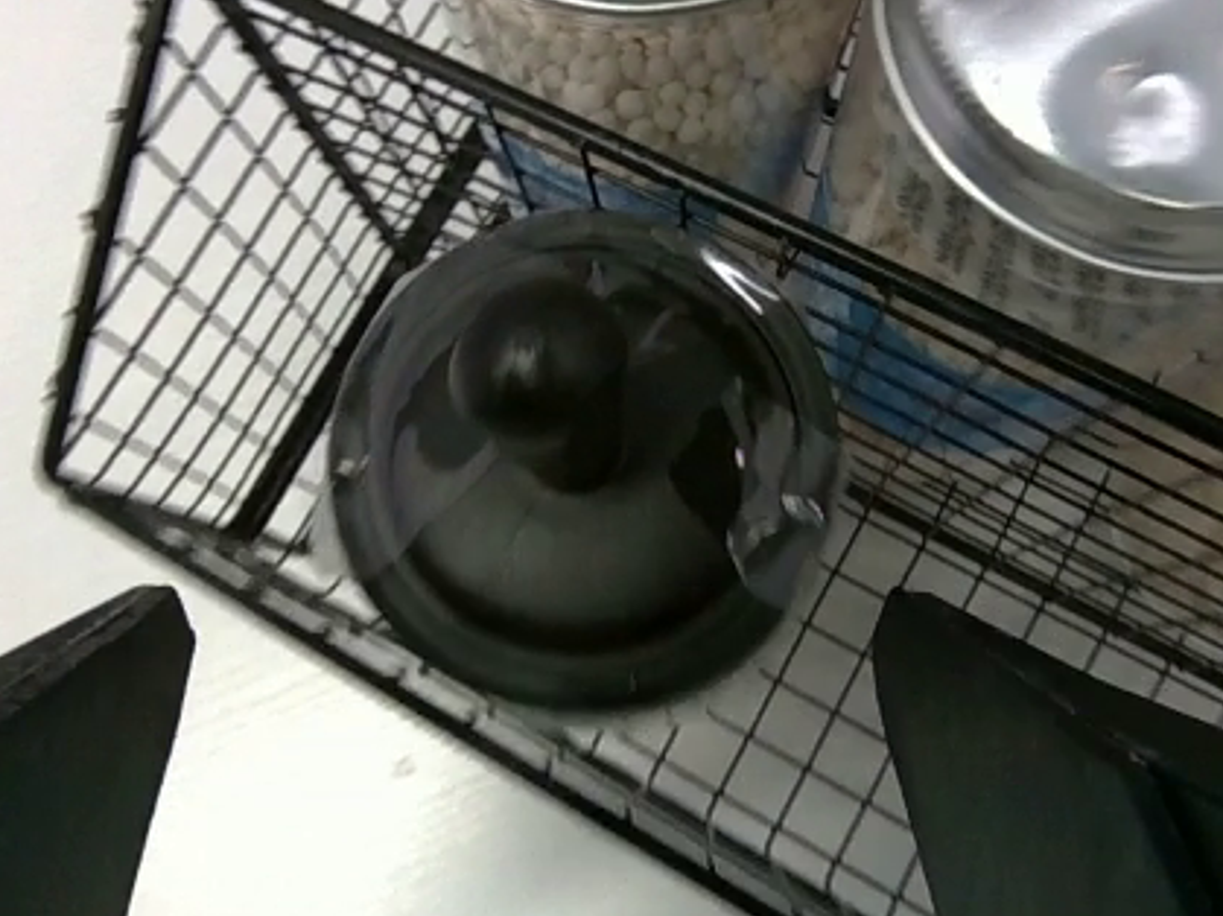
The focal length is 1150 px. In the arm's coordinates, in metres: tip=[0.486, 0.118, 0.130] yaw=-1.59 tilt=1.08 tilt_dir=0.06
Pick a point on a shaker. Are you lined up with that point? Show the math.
Shaker: pixel (579, 459)
Where the gripper would land if it went straight down: (524, 614)
Error right in the picture ≈ 0.011 m
Error up in the picture ≈ 0.012 m
Picture right, in the arm's axes = (cos(yaw), sin(yaw)) = (cos(-1.59), sin(-1.59)) = (-0.019, -1.000)
Picture up, in the arm's axes = (-sin(yaw), cos(yaw)) = (1.000, -0.019)
Move = error right × picture right + error up × picture up = 0.011 × (-0.019, -1.000) + 0.012 × (1.000, -0.019) = (0.012, -0.011) m
New position = tip + move = (0.486, 0.118) + (0.012, -0.011) = (0.498, 0.107) m
Length of the move = √(0.012² + (-0.011)²) = 0.016 m
Lined up (within 0.02 m)? 0.016 < 0.02, so yes
